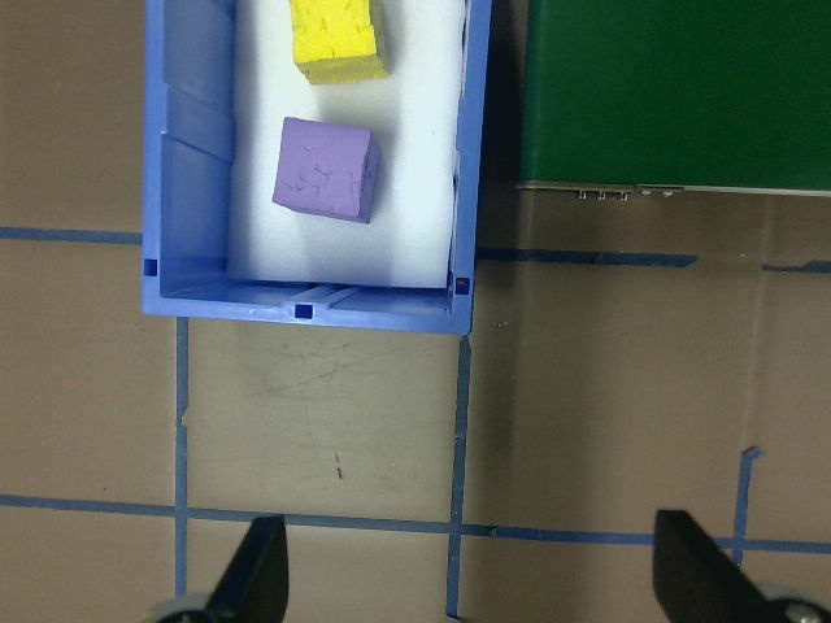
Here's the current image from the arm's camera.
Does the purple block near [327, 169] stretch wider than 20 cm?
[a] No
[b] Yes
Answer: [a]
